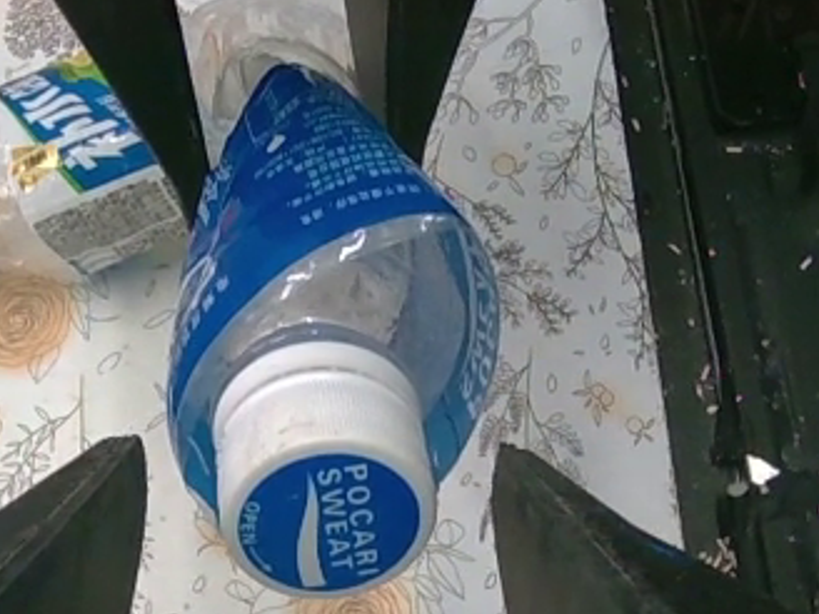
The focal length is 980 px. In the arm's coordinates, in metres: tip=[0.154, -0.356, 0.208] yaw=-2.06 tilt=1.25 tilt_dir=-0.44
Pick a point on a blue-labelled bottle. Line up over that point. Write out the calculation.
Blue-labelled bottle: pixel (333, 363)
Spot straight below the gripper: (318, 466)
Offset right in the picture ≈ 0.005 m
Offset up in the picture ≈ 0.010 m
Picture right, in the arm's axes = (cos(yaw), sin(yaw)) = (cos(-2.06), sin(-2.06)) = (-0.470, -0.883)
Picture up, in the arm's axes = (-sin(yaw), cos(yaw)) = (0.883, -0.470)
Move = offset right · picture right + offset up · picture up = 0.005 · (-0.470, -0.883) + 0.010 · (0.883, -0.470) = (0.006, -0.009) m
Target = tip + move = (0.154, -0.356) + (0.006, -0.009) = (0.160, -0.365) m
Length of the move = √(0.006² + (-0.009)²) = 0.011 m
Lined up to begin with (within 0.02 m)? 0.011 < 0.02, so yes
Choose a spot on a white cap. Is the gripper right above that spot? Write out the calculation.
White cap: pixel (323, 462)
Spot straight below the gripper: (318, 466)
Offset right in the picture ≈ 0.006 m
Offset up in the picture ≈ -0.006 m
Picture right, in the arm's axes = (cos(yaw), sin(yaw)) = (cos(-2.06), sin(-2.06)) = (-0.470, -0.883)
Picture up, in the arm's axes = (-sin(yaw), cos(yaw)) = (0.883, -0.470)
Move = offset right · picture right + offset up · picture up = 0.006 · (-0.470, -0.883) + (-0.006) · (0.883, -0.470) = (-0.008, -0.002) m
Target = tip + move = (0.154, -0.356) + (-0.008, -0.002) = (0.146, -0.358) m
Length of the move = √((-0.008)² + (-0.002)²) = 0.008 m
Lined up (within 0.02 m)? 0.008 < 0.02, so yes
